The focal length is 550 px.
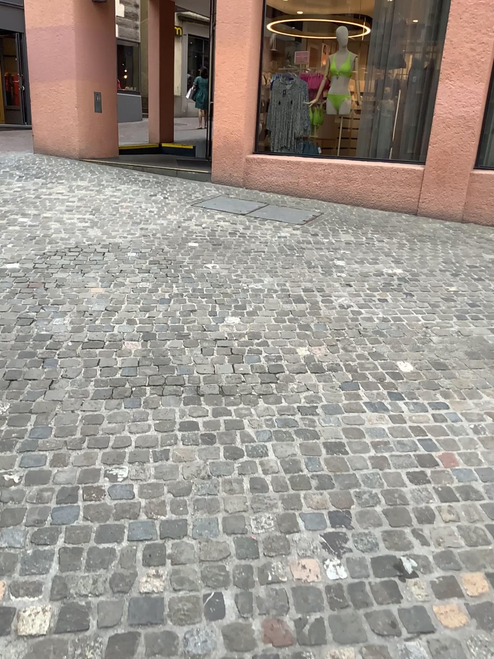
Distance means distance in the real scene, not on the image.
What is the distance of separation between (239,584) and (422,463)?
0.98 metres

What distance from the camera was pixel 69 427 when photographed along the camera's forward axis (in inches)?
95.7

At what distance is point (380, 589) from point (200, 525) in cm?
64

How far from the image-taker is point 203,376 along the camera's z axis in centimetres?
290

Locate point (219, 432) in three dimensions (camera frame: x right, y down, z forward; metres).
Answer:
(-0.12, 0.49, 2.45)

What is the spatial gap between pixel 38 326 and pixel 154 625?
215 cm

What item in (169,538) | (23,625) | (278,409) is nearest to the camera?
(23,625)

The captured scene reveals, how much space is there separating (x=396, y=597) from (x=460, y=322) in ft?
7.43

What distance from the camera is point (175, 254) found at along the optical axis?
461 centimetres

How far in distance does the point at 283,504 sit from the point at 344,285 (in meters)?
2.36

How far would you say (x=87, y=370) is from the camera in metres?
2.88

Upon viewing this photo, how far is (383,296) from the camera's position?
3.95 m

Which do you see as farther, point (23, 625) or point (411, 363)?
point (411, 363)

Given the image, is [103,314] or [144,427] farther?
[103,314]

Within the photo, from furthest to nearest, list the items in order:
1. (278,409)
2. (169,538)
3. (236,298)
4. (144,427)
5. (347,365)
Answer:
(236,298) → (347,365) → (278,409) → (144,427) → (169,538)

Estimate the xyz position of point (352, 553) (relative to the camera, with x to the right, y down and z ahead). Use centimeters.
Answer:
(36, 78, 185)

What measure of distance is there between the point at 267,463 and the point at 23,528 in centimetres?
94

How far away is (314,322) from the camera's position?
3.53m

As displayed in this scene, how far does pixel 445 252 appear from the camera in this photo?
4.91 metres

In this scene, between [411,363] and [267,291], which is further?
[267,291]

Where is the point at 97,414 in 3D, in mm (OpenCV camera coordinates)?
(-686, 426, 2533)

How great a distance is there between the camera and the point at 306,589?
67.9 inches

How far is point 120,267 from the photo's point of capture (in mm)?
4266
